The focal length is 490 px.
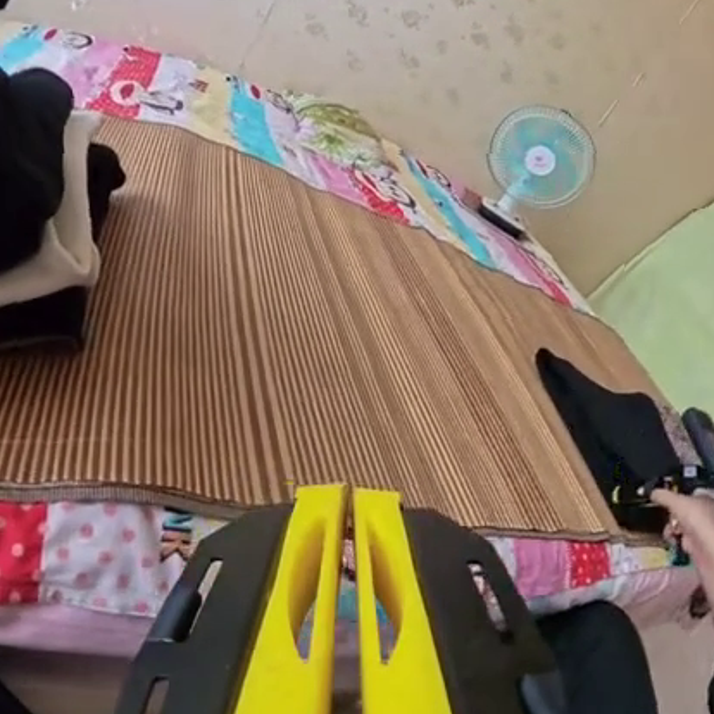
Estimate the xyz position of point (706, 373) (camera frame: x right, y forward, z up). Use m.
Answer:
(1.619, 1.970, 0.025)

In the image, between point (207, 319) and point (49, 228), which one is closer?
point (49, 228)

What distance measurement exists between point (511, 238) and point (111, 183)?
1.466m

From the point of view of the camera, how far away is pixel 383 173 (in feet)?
4.934

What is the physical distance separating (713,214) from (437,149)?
1.533 metres

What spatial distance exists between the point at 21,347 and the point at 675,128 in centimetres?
259.1

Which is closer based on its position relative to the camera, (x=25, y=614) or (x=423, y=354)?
(x=25, y=614)

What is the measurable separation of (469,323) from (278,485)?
24.86 inches

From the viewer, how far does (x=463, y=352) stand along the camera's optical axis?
0.834 meters

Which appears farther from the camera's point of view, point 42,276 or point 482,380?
point 482,380

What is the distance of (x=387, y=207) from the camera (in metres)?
1.242

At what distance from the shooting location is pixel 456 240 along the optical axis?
4.459ft

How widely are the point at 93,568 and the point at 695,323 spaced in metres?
2.572

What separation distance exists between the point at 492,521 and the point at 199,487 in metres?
0.348

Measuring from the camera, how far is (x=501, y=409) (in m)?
0.758

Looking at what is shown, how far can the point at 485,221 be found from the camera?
177.1 cm

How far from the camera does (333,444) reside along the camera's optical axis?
493 millimetres

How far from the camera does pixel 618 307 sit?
242.5 centimetres

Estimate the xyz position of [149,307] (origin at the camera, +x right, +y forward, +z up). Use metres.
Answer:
(-0.220, 0.505, 0.061)

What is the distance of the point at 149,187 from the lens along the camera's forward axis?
715mm

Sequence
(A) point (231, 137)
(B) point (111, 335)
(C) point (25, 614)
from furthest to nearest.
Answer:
(A) point (231, 137) → (B) point (111, 335) → (C) point (25, 614)

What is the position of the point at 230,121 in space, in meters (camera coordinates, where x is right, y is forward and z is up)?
(-0.309, 1.185, 0.611)

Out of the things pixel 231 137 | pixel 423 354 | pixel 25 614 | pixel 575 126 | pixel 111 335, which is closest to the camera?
pixel 25 614
